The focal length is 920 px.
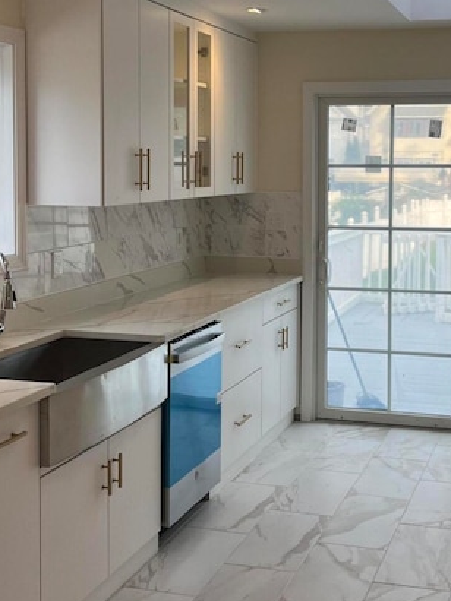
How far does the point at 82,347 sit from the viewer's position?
3.72 m

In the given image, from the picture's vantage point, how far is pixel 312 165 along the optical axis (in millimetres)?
5394

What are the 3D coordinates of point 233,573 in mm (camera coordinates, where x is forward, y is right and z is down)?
(3576, 36, 1027)

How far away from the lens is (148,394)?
3.56 metres

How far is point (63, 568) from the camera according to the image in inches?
120

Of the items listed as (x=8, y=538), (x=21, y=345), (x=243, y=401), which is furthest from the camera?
(x=243, y=401)

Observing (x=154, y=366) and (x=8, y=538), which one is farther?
(x=154, y=366)

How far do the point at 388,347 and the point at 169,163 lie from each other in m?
1.92

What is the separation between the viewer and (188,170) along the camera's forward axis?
4.49 metres

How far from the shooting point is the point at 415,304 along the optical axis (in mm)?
5344

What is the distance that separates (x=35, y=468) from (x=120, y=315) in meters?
1.30

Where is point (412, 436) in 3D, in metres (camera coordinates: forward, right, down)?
(5.24, 1.06, 0.77)

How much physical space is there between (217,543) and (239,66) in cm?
264

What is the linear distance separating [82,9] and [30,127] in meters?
0.52

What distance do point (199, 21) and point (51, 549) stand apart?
8.94 feet

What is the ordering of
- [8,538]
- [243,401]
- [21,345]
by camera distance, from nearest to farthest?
[8,538], [21,345], [243,401]

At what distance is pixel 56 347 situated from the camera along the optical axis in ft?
12.3

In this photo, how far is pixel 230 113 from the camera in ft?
16.5

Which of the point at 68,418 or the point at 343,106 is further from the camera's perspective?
the point at 343,106

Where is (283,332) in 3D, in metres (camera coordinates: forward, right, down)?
(5.22, 0.33, 0.18)

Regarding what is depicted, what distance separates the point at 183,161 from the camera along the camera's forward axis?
4.45 meters

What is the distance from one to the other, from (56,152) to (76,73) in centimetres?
33

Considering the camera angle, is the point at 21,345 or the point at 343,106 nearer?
the point at 21,345
